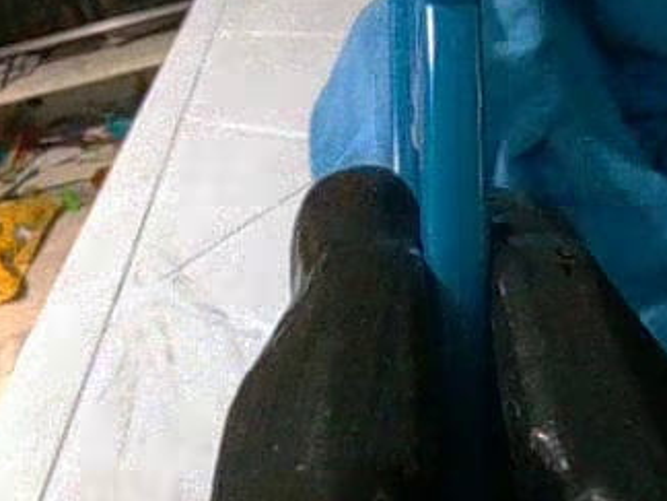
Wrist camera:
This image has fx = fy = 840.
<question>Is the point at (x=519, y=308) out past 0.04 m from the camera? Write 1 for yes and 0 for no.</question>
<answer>1</answer>
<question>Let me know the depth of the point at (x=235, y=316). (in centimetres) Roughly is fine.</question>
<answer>27 cm</answer>
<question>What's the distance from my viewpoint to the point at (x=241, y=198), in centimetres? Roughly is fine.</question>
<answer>34 cm</answer>
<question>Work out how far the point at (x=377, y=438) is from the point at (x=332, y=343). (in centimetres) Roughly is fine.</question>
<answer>1 cm</answer>
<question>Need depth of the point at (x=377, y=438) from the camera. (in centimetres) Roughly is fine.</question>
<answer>6 cm</answer>
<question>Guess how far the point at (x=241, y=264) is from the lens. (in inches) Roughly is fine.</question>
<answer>12 in</answer>
